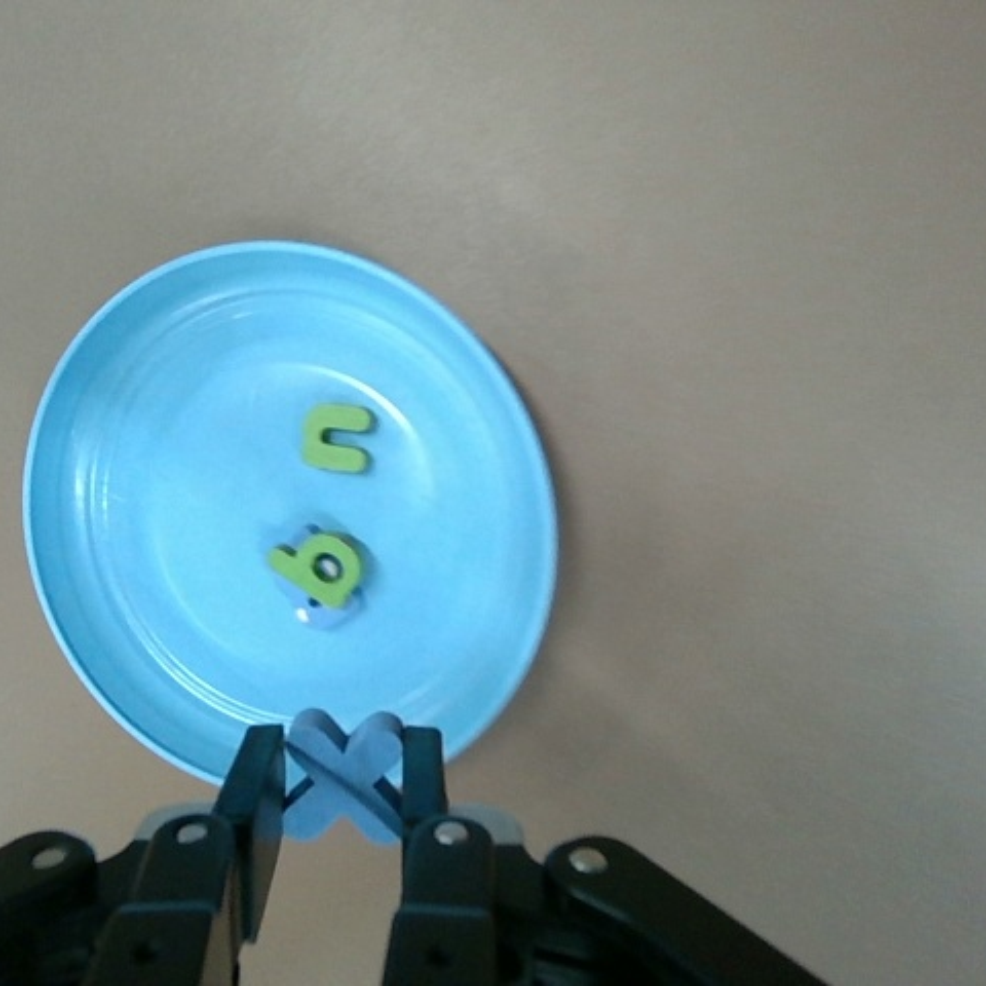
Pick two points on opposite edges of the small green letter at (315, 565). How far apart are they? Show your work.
True span ≈ 2.5 cm
Opposite edges: (300, 587), (339, 534)
Span in pixels = √((339 − 300)² + (587 − 534)²) = 66 px
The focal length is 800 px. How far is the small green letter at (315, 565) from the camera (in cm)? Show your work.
Distance from the camera = focal length × true span / span in pixels = 800 × 2.5 / 66 = 30.3 cm
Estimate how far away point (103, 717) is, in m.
0.341
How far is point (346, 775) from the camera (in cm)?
14.7
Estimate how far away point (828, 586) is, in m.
0.259
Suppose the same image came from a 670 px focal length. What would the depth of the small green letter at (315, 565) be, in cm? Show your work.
Distance from the camera = focal length × true span / span in pixels = 670 × 2.5 / 66 = 25.4 cm
